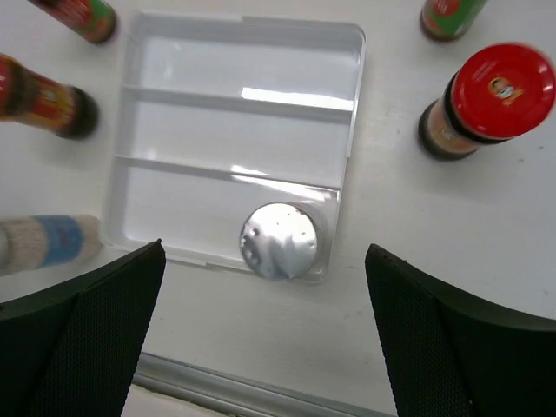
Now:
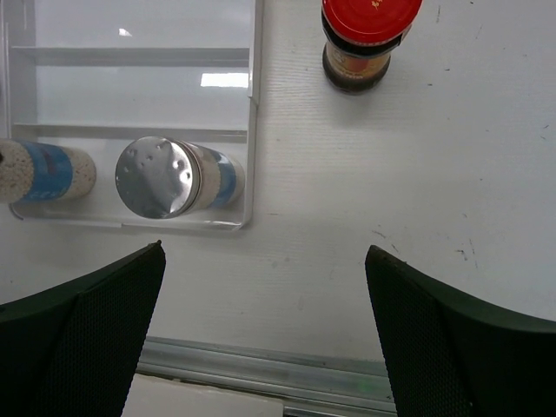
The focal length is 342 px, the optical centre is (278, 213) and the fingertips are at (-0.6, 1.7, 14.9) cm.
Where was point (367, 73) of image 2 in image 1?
[468, 150]
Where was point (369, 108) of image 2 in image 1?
[455, 175]
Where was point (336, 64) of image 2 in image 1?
[440, 139]
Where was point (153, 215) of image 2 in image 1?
[273, 279]
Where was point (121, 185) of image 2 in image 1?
[245, 246]
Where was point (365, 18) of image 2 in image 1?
[493, 113]
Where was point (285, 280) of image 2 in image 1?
[356, 333]
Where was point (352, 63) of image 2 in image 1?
[461, 143]
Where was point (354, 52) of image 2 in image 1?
[469, 137]
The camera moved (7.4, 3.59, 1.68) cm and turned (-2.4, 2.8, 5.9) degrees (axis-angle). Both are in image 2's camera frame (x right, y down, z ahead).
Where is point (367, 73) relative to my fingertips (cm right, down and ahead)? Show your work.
In image 1: (468, 150)
Lens distortion: small
With the camera's turn undone = (468, 150) rotated by (2.4, -2.8, -5.9) degrees = (440, 119)
Parallax in x = 440 - 367 = 73 px
Pixels from centre = 440 - 278 = 162 px
Depth = (focal length * move right - pixels from centre * move ahead) / parallax = (342 * 7.4 - 162 * 1.68) / 73 = (2530.8 - 272.16) / 73 = 2258.64 / 73 = 30.9 cm
Right of the camera ~ 8.1 cm
Down from the camera ~ -12.9 cm
From the fingertips = (right, down, depth) - fingertips = (8.1, -12.9, 30.9) - (-0.6, 1.7, 14.9) = (8.7, -14.6, 16.0) cm
Between the fingers? no
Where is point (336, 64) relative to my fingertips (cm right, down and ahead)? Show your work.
In image 1: (440, 139)
Lens distortion: small
With the camera's turn undone = (440, 139) rotated by (2.4, -2.8, -5.9) degrees = (413, 110)
Parallax in x = 413 - 336 = 77 px
Pixels from centre = 413 - 278 = 135 px
Depth = (focal length * move right - pixels from centre * move ahead) / parallax = (342 * 7.4 - 135 * 1.68) / 77 = (2530.8 - 226.8) / 77 = 2304 / 77 = 29.9 cm
Right of the camera ~ 5.2 cm
Down from the camera ~ -13.2 cm
From the fingertips = (right, down, depth) - fingertips = (5.2, -13.2, 29.9) - (-0.6, 1.7, 14.9) = (5.8, -14.9, 15.0) cm
Between the fingers? no
